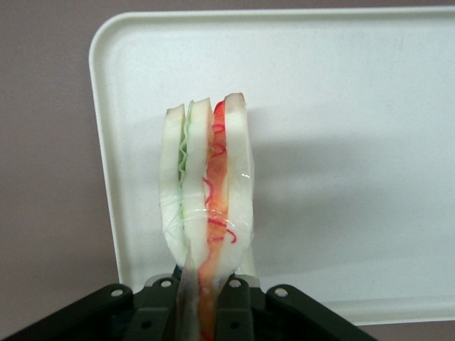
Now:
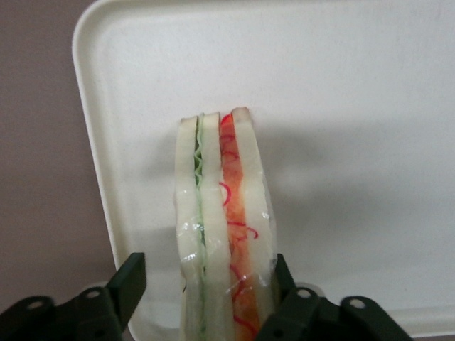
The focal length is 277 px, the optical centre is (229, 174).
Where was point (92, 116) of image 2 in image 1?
[102, 115]
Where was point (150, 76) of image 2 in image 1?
[154, 82]
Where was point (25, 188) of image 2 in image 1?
[37, 176]
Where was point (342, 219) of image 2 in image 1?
[318, 215]
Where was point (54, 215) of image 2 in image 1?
[61, 202]
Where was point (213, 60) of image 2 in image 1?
[210, 71]
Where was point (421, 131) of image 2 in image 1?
[388, 141]
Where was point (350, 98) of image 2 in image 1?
[327, 109]
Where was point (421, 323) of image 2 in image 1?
[386, 312]
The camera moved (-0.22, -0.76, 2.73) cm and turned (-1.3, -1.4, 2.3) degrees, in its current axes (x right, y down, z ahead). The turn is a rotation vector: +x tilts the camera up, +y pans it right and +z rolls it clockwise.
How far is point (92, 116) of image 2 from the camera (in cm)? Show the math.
Match in image 1: (102, 115)
Lens distortion: small
Without the rotation = (102, 115) rotated by (1.3, 1.4, -2.3) degrees = (107, 114)
Shift in x = 107 - 92 = 15 px
Pixels from centre = 107 - 229 = -122 px
Depth = (focal length × move right - pixels from centre × move ahead) / shift = (277 × (-0.22) - (-122) × 2.73) / 15 = (-60.94 - (-333.06)) / 15 = 272.12 / 15 = 18.1 cm
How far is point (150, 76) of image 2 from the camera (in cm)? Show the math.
Match in image 1: (154, 82)
Lens distortion: small
Without the rotation = (154, 82) rotated by (1.3, 1.4, -2.3) degrees = (157, 79)
Shift in x = 157 - 150 = 7 px, too small to triangulate
Estimated depth ≈ 18.3 cm
